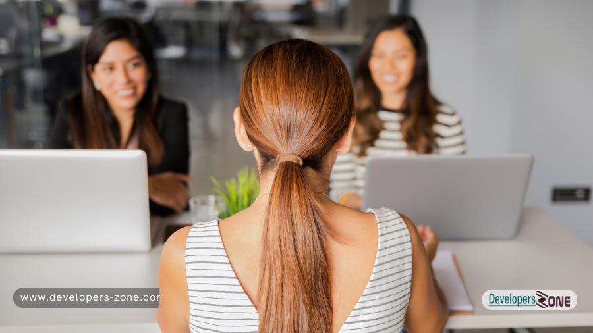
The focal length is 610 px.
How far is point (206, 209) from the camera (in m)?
1.89
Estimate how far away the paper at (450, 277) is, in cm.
157.7
